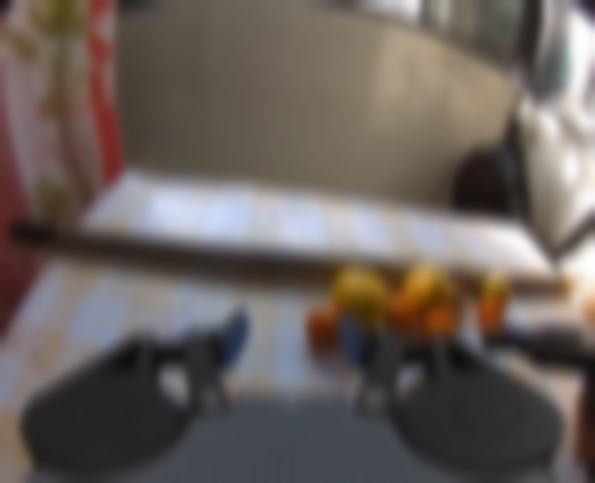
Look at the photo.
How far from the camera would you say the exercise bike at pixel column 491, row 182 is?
about 1.018 m
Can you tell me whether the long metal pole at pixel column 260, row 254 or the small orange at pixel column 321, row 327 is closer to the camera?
the small orange
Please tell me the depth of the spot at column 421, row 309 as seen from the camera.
about 0.266 m
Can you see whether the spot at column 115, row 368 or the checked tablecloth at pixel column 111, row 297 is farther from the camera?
the checked tablecloth at pixel column 111, row 297
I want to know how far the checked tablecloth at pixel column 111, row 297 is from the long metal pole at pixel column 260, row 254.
about 0.174 m
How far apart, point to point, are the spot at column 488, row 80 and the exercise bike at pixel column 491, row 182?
about 0.638 m
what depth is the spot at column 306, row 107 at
about 1.216 m
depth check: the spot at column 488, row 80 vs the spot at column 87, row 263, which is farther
the spot at column 488, row 80
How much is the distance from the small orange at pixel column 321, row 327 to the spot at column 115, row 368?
about 0.184 m
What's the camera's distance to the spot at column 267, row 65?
about 1.081 m
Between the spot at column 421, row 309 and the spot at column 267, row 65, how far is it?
about 1.255 m
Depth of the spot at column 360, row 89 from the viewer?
about 1.145 m
